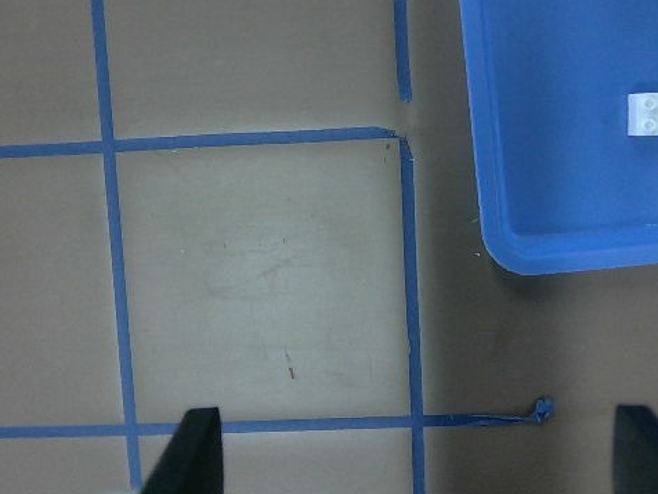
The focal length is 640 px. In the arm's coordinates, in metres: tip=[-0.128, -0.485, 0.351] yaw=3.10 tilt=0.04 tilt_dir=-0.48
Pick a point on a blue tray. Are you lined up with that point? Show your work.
Blue tray: pixel (593, 6)
Where the gripper would land: (404, 213)
Error right in the picture ≈ 0.148 m
Error up in the picture ≈ 0.164 m
Picture right, in the arm's axes = (cos(yaw), sin(yaw)) = (cos(3.10), sin(3.10)) = (-0.999, 0.042)
Picture up, in the arm's axes = (-sin(yaw), cos(yaw)) = (-0.042, -0.999)
Move = error right * picture right + error up * picture up = 0.148 * (-0.999, 0.042) + 0.164 * (-0.042, -0.999) = (-0.155, -0.158) m
Target = tip + move = (-0.128, -0.485) + (-0.155, -0.158) = (-0.283, -0.643) m
Length of the move = sqrt((-0.155)^2 + (-0.158)^2) = 0.221 m
Lined up (within 0.02 m)? 0.221 >= 0.02, so no
